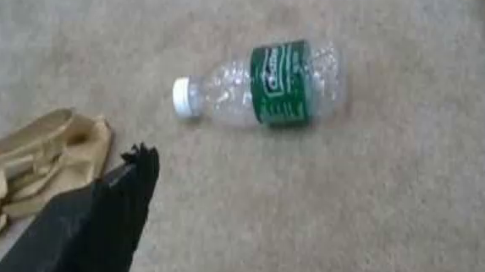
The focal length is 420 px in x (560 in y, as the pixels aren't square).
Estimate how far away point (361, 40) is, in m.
0.50
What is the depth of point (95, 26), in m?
0.60
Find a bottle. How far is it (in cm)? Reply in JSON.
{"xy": [289, 84], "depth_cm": 39.8}
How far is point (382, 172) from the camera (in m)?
0.39
